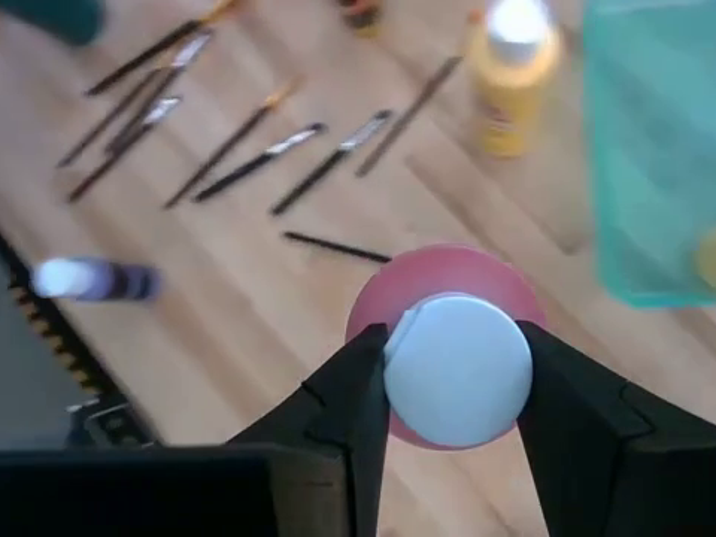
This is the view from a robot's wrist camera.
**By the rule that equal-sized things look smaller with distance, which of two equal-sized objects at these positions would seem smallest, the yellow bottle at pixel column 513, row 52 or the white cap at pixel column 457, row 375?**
the yellow bottle

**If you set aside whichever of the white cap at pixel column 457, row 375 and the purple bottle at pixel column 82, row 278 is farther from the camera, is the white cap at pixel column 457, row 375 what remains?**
yes

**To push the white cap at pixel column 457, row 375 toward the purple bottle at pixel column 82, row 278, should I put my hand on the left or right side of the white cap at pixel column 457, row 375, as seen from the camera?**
right

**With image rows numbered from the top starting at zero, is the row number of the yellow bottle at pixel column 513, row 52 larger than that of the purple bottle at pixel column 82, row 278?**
no

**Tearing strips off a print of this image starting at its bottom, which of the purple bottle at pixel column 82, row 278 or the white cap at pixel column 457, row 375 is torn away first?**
the white cap

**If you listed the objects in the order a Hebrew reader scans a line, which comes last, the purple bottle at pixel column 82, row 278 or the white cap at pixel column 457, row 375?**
the purple bottle

